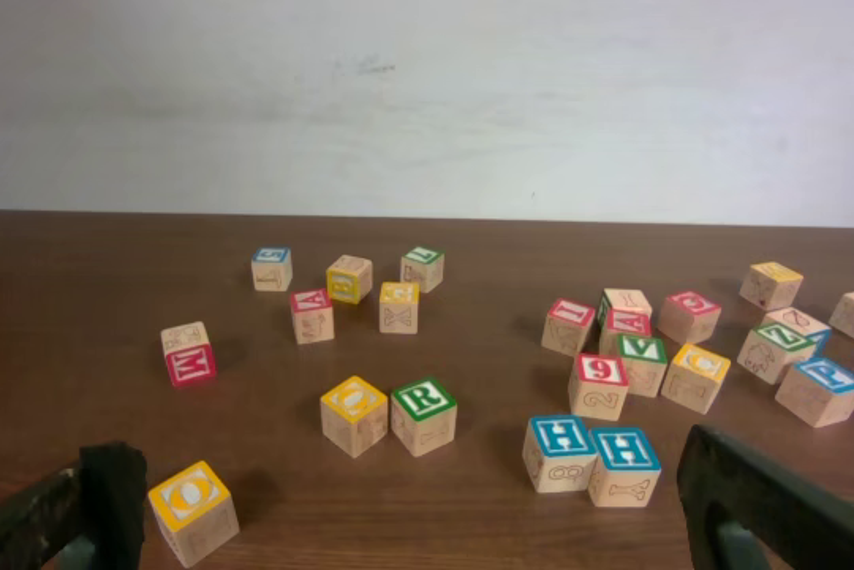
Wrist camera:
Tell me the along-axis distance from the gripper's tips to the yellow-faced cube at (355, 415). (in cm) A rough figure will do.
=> 17
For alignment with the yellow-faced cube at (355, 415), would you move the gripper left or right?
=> left
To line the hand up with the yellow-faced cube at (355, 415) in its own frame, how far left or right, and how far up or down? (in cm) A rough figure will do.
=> left 2; down 13
